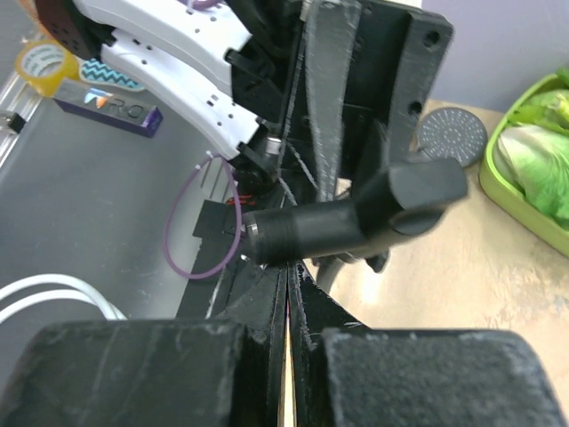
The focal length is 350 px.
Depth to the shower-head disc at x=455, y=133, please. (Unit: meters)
It's about 0.608 m away.
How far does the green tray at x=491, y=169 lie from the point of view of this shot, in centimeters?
Its depth is about 53.3 cm.
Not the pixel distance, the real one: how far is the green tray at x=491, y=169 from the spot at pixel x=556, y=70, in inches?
It comes to 9.3 in.
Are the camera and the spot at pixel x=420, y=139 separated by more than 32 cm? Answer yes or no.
Yes.
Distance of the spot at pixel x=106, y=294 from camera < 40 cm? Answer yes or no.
No.
